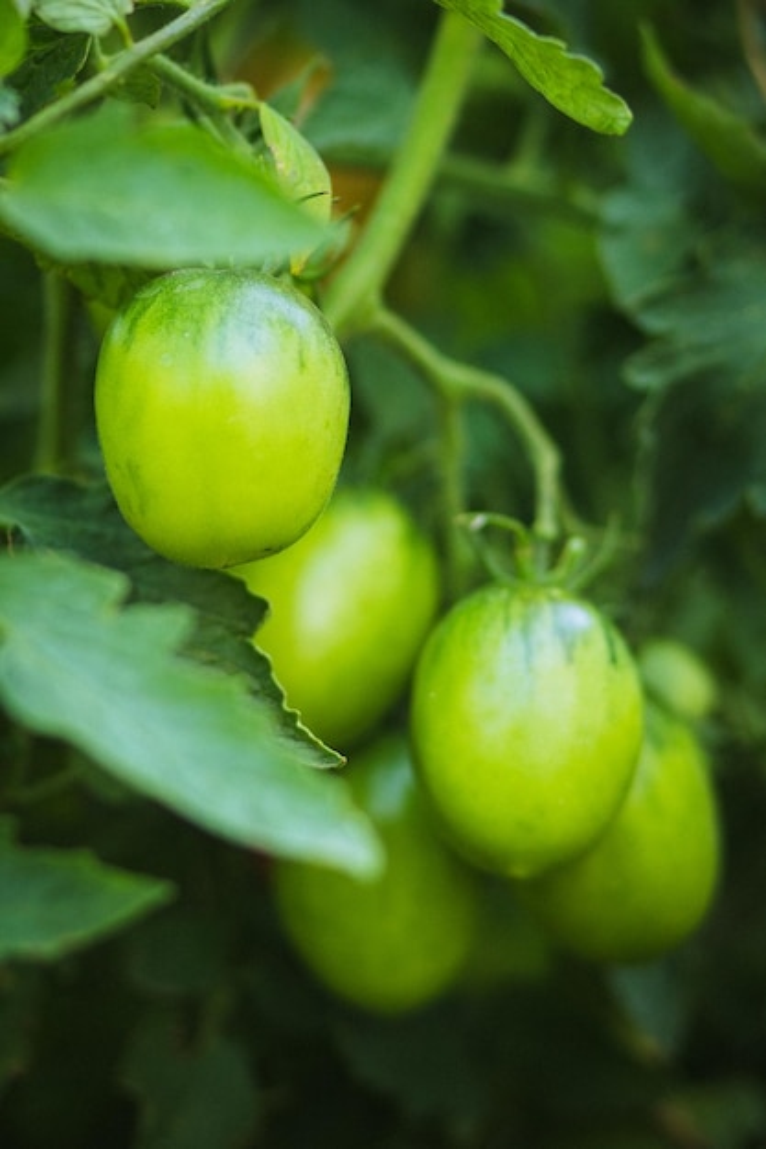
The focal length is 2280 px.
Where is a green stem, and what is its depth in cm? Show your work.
Pixel: (405, 177)
Edges: (342, 331), (467, 22)
Size in the image = sqrt((467 - 342)^2 + (331 - 22)^2) = 333 px
Physical size ≈ 7.3 cm
Distance from the camera = focal length * physical size / size in the image = 2280 * 7.3 / 333 = 50.0 cm
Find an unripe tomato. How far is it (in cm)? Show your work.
Pixel: (221, 413)
Edges: (221, 270), (225, 564)
Size in the image = sqrt((225 - 221)^2 + (564 - 270)^2) = 294 px
Physical size ≈ 5.0 cm
Distance from the camera = focal length * physical size / size in the image = 2280 * 5.0 / 294 = 38.8 cm
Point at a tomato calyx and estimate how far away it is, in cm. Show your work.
Pixel: (539, 553)
Edges: (458, 524), (608, 564)
Size in the image = sqrt((608 - 458)^2 + (564 - 524)^2) = 155 px
Physical size ≈ 3.3 cm
Distance from the camera = focal length * physical size / size in the image = 2280 * 3.3 / 155 = 48.5 cm
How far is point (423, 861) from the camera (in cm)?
51.6
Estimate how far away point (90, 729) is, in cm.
32.1
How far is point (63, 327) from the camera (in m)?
0.474
